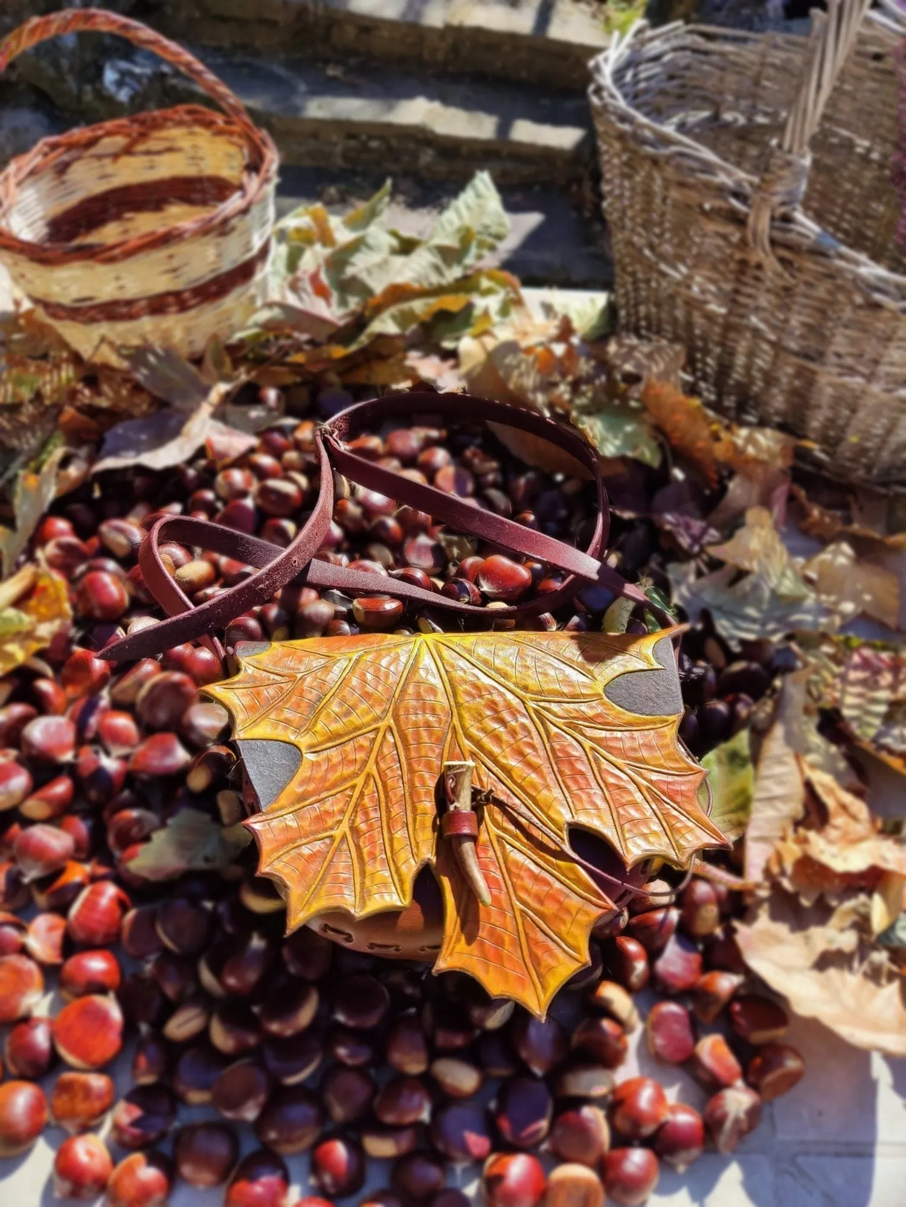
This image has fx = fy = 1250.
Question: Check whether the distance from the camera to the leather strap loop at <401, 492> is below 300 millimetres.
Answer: no

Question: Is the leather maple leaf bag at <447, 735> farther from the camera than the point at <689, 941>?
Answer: no

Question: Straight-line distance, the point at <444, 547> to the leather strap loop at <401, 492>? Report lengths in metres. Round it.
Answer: 0.04 metres

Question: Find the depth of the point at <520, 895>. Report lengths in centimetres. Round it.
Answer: 61 centimetres

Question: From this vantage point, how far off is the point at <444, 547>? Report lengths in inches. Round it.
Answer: 27 inches

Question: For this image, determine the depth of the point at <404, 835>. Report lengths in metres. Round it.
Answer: 0.61 metres

